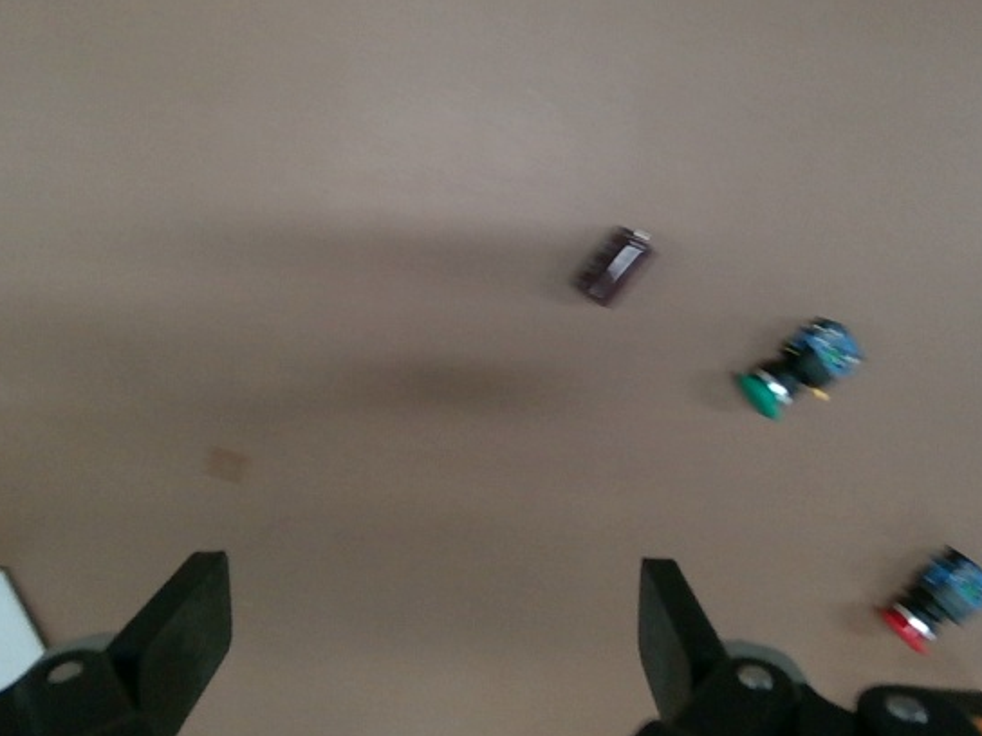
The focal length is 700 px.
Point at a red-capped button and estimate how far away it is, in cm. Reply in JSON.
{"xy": [934, 599], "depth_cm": 52.4}
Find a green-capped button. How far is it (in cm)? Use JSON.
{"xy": [793, 372], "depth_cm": 48.8}
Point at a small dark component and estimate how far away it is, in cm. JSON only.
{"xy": [616, 266], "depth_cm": 47.2}
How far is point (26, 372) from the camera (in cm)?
50.6
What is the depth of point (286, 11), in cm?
46.0
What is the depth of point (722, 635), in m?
0.553
